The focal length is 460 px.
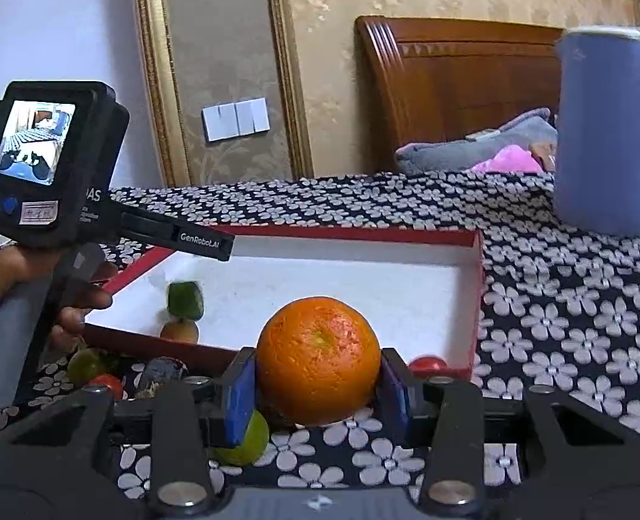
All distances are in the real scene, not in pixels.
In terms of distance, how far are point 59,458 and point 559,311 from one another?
34.4cm

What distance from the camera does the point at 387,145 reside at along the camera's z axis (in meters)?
1.31

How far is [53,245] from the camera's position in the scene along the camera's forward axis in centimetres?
20.0

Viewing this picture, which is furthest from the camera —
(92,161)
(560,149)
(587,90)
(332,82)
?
(332,82)

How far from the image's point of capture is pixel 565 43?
43.0 cm

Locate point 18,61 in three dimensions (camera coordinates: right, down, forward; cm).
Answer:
(-76.7, -49.9, 90.5)

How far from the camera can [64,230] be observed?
19.7 cm

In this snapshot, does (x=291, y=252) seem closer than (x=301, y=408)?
No

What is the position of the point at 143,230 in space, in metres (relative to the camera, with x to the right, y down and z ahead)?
(-0.101, -0.016, 0.250)

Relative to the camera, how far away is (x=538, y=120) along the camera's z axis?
4.733 feet

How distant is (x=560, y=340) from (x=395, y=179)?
446mm

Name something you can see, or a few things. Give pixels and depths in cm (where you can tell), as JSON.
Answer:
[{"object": "green fruit", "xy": [184, 301], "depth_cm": 35.1}, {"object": "tray", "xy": [475, 294]}, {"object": "orange fruit", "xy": [316, 358], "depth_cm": 12.0}, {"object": "cloth", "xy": [599, 330], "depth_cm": 28.9}]

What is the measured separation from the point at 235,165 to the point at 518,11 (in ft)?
4.27

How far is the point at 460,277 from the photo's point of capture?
0.39 meters

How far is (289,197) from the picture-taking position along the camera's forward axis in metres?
0.70

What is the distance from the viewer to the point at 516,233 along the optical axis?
1.549ft

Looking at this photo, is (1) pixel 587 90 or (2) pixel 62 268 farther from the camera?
(1) pixel 587 90

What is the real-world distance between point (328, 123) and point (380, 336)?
1.08 metres
